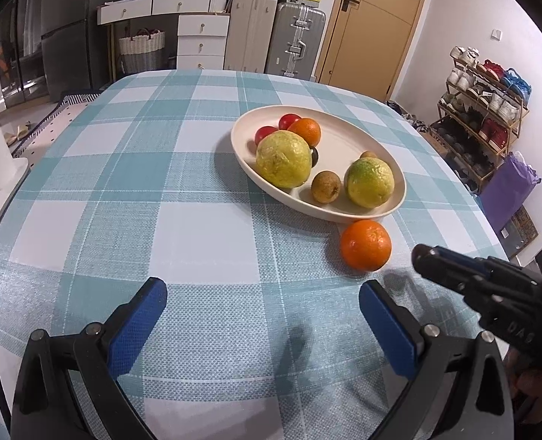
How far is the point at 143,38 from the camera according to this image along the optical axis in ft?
4.075

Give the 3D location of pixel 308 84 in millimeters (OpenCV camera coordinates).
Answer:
(109, -381, 568)

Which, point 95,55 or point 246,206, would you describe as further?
point 95,55

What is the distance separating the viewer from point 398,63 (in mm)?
2281

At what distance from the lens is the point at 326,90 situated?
56.9 centimetres

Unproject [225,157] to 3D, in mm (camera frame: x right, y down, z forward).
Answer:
(-57, -78, 276)

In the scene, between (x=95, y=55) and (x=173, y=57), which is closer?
(x=95, y=55)

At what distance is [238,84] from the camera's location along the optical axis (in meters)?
0.464

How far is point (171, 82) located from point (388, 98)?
3330 mm

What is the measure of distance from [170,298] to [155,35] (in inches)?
84.33

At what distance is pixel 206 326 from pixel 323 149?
28.3cm

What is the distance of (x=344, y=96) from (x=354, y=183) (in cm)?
47.6

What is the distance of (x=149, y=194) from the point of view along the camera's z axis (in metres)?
0.215

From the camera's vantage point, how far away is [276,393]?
4.98 inches

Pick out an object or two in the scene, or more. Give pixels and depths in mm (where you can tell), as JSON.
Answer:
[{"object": "loose orange", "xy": [365, 244], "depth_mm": 187}, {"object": "shoe rack", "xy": [484, 101]}, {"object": "cream oval plate", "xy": [348, 135], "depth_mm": 352}, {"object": "tablecloth", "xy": [179, 218], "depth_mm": 205}]

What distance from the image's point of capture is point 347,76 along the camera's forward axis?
2.461 metres

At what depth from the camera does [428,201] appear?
1.044 ft

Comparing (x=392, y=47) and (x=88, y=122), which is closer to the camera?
(x=88, y=122)
